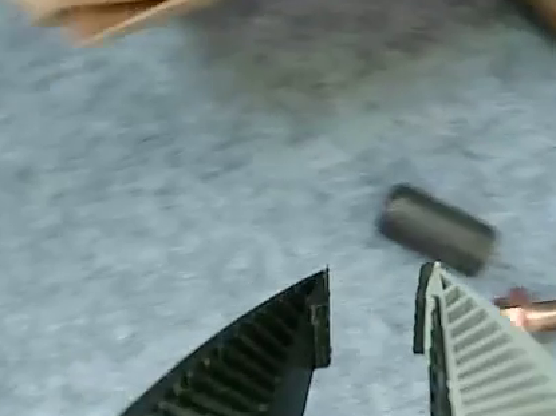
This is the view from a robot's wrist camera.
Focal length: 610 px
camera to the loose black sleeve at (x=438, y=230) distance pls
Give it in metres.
The loose black sleeve at (x=438, y=230) lies at roughly 0.174 metres from the camera.
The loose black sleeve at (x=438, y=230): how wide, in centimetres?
Edge to edge, the loose black sleeve at (x=438, y=230) spans 1.6 centimetres.
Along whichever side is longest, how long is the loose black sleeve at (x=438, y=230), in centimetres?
The true length of the loose black sleeve at (x=438, y=230), not its pixel size, is 3.4 centimetres.
